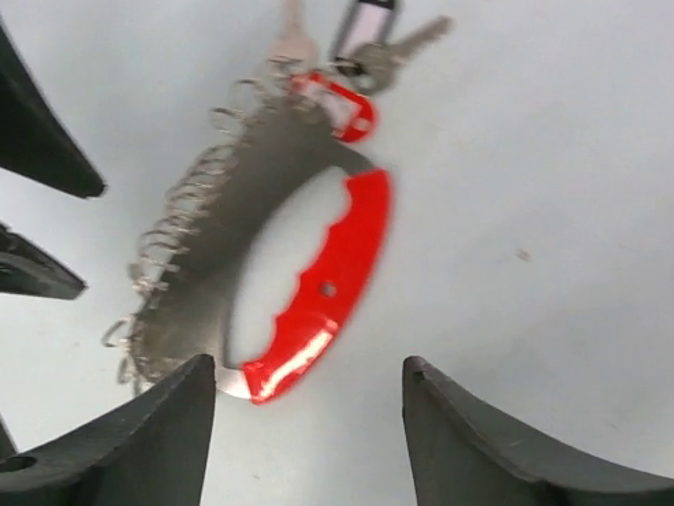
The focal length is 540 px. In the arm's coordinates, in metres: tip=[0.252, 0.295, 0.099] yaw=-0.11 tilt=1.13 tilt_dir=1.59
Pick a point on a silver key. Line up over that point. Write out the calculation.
Silver key: pixel (379, 60)
Spot straight below the gripper: (361, 388)
Gap right in the picture ≈ 0.013 m
Gap up in the picture ≈ 0.152 m
Picture right, in the arm's axes = (cos(yaw), sin(yaw)) = (cos(-0.11), sin(-0.11)) = (0.994, -0.110)
Picture up, in the arm's axes = (-sin(yaw), cos(yaw)) = (0.110, 0.994)
Move = gap right * picture right + gap up * picture up = 0.013 * (0.994, -0.110) + 0.152 * (0.110, 0.994) = (0.030, 0.150) m
Target = tip + move = (0.252, 0.295) + (0.030, 0.150) = (0.282, 0.445) m
Distance to move = sqrt(0.030^2 + 0.150^2) = 0.153 m
Already lined up (within 0.02 m)? 0.153 >= 0.02, so no
